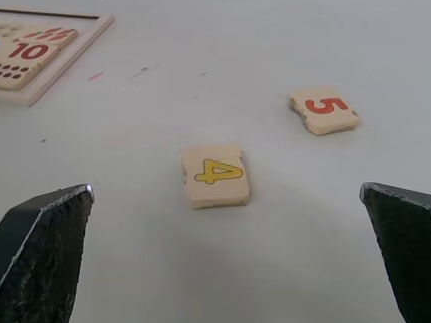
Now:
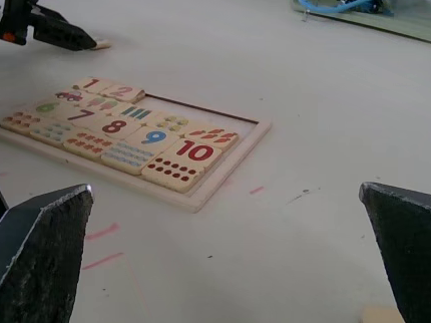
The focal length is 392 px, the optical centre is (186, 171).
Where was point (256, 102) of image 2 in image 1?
[97, 0]
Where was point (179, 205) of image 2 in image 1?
[12, 102]
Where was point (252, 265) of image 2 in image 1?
[84, 139]
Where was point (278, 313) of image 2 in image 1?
[107, 172]
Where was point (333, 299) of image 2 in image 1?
[160, 151]
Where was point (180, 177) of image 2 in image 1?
[12, 76]
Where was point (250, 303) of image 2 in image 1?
[80, 170]
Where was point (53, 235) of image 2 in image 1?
on the gripper
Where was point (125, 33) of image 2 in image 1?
out of view
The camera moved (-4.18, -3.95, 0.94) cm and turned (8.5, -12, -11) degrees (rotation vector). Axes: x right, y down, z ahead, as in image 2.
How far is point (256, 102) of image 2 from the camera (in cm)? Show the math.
Match in image 1: (97, 0)
Lens distortion: small
With the camera's turn undone = (97, 0) rotated by (-8.5, 12, 11) degrees = (209, 62)
Disparity in x = 209 − 256 = -47 px
Pixels from centre = 209 − 186 = 23 px
Depth = (focal length × move right − pixels from centre × move ahead) / disparity = (392 × (-4.18) − 23 × 0.94) / (-47) = (-1638.56 − 21.62) / (-47) = -1660.18 / (-47) = 35.3 cm
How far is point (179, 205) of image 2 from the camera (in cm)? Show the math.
Match in image 1: (12, 102)
Lens distortion: small
With the camera's turn undone = (12, 102) rotated by (-8.5, 12, 11) degrees = (114, 141)
Disparity in x = 114 − 179 = -65 px
Pixels from centre = 114 − 186 = -72 px
Depth = (focal length × move right − pixels from centre × move ahead) / disparity = (392 × (-4.18) − (-72) × 0.94) / (-65) = (-1638.56 − (-67.68)) / (-65) = -1570.88 / (-65) = 24.2 cm
